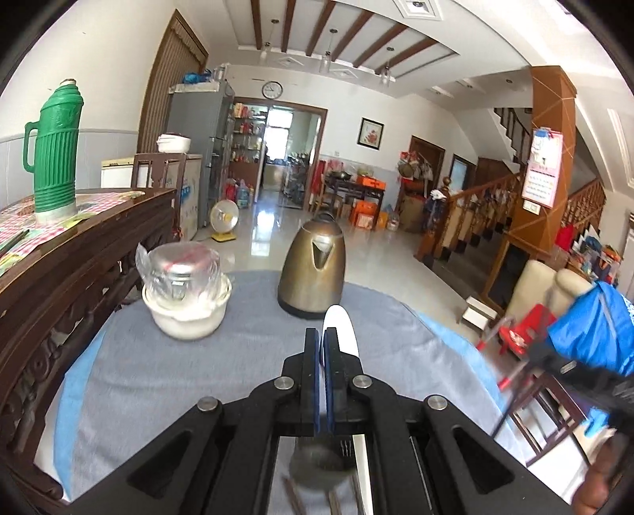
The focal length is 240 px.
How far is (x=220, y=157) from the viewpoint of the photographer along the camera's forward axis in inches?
108.53

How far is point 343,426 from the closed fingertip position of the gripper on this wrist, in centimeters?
6.4

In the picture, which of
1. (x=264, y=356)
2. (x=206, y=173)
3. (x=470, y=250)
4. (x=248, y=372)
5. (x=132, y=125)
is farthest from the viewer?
(x=470, y=250)

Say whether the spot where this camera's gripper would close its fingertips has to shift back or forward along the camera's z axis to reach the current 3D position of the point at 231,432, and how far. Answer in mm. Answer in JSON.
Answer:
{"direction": "back", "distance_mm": 65}

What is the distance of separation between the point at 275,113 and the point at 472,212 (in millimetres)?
3829

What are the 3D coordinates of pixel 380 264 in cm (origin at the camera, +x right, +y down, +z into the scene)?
(72.8, -8.9, 273.5)

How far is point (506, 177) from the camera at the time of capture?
2.66m

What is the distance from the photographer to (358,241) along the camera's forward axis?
342.1cm

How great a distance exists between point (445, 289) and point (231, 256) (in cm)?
228.1

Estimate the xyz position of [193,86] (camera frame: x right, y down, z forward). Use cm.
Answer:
(-136.8, -206.2, 185.3)

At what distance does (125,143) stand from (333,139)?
11.814 ft

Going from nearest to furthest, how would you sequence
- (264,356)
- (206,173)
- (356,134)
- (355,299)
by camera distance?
(264,356), (355,299), (206,173), (356,134)

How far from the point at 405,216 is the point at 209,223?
12.370ft

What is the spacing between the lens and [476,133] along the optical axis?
12.575 ft

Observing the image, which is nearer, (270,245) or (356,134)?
(270,245)

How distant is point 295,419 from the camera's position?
6.9 cm

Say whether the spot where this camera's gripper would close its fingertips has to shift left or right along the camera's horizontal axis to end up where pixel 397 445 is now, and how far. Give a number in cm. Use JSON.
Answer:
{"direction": "right", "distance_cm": 2.3}

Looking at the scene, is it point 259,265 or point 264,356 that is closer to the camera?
point 264,356

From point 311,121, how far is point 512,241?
404.5 cm

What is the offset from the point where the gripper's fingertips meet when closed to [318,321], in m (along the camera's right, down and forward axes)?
(0.005, 0.078, 0.426)

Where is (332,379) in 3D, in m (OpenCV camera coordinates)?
(0.006, 0.041, 0.087)

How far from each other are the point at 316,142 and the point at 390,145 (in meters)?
1.51

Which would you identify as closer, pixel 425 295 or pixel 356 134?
pixel 425 295

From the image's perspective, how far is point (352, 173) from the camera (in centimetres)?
427.0

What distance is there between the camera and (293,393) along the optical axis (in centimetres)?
7.8

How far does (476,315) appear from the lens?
1.69 meters

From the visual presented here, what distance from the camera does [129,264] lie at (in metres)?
0.51
